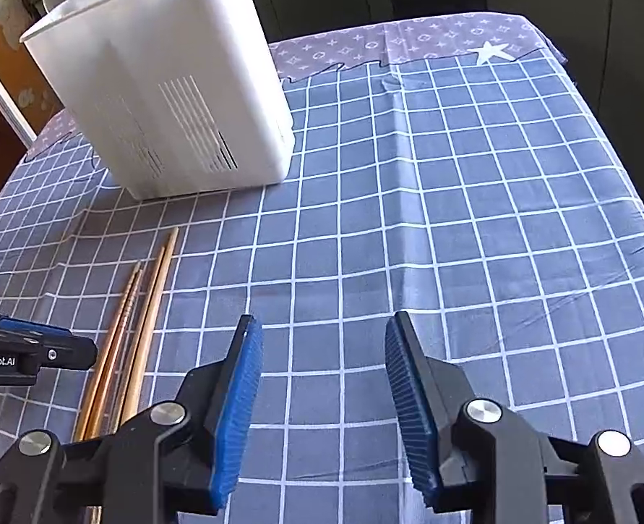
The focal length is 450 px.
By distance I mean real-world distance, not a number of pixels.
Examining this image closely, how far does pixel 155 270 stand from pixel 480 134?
9.05 inches

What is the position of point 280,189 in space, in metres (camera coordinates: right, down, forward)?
(-0.027, -0.047, 0.292)

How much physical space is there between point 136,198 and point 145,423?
281 mm

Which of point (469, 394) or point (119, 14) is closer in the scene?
point (469, 394)

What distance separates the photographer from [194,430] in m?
0.076

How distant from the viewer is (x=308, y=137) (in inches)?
12.54

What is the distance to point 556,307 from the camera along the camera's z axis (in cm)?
19.5

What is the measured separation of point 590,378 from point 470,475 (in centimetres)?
13.8

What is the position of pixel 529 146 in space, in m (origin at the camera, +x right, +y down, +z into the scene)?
(0.135, -0.072, 0.260)

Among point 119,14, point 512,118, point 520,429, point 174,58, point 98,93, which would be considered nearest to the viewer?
point 520,429

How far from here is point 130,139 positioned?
0.267 meters

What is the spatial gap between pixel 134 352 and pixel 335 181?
163 millimetres

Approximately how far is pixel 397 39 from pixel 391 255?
0.823ft

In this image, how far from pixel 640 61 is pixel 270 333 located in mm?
734

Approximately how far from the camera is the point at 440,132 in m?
0.288

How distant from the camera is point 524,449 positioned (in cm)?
7.1

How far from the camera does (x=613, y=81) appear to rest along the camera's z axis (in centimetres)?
63.8

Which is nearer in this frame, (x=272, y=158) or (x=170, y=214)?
(x=272, y=158)

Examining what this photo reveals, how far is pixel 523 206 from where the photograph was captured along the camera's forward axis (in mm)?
234

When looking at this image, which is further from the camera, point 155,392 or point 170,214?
point 170,214

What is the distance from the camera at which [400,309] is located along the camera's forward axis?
219 mm

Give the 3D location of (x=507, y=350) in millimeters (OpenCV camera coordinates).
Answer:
(85, 42, 191)

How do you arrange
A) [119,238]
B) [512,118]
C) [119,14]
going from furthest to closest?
[119,238] → [512,118] → [119,14]
